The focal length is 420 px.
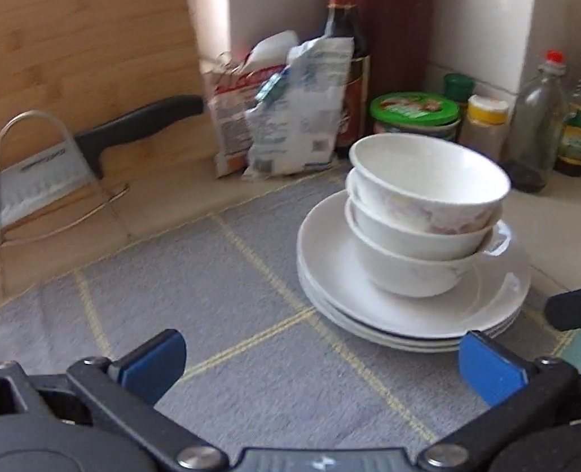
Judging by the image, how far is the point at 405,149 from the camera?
1.016ft

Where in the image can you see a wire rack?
(18,171)

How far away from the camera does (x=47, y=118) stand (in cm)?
30.7

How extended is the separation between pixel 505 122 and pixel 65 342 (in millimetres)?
505

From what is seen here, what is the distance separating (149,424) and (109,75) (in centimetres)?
37.0

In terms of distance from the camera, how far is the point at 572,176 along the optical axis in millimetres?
494

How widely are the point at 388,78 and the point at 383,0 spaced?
4.03 inches

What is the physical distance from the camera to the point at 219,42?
1.632ft

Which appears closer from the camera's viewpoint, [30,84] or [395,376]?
[395,376]

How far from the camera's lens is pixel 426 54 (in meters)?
0.511

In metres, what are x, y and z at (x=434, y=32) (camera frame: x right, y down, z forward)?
(0.195, -0.283, 0.509)

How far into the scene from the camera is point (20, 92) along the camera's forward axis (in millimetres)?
312

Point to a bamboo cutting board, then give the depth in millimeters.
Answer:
[35, 42], 308 millimeters

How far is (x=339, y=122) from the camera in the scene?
1.534ft

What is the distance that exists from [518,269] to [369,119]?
288mm

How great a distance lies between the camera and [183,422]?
0.808ft

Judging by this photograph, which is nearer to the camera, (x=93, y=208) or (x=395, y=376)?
(x=395, y=376)

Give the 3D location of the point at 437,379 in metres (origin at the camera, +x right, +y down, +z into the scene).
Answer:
(0.100, 0.100, 0.267)

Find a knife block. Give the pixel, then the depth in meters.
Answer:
(396, 19), 0.457 meters

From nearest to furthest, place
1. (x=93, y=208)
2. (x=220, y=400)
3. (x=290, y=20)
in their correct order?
(x=220, y=400) < (x=93, y=208) < (x=290, y=20)
